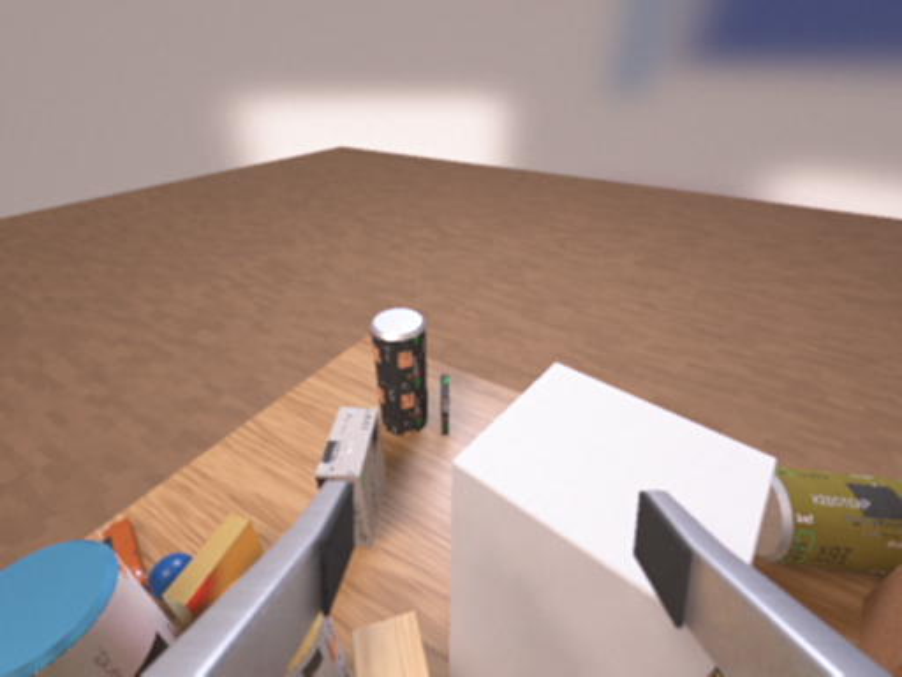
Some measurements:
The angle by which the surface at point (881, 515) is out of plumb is 62°.
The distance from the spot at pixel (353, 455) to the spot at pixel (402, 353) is 110 mm.
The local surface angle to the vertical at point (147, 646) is 0°.
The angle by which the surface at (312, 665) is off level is 90°.
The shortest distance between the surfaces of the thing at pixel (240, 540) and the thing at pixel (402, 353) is 158 mm.
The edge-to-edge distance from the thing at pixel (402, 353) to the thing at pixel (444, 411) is 14 mm.
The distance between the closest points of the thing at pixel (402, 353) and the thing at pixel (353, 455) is 52 mm.
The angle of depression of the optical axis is 34°.
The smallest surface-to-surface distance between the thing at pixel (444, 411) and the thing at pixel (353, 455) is 77 mm.
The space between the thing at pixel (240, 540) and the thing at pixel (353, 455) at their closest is 58 mm.
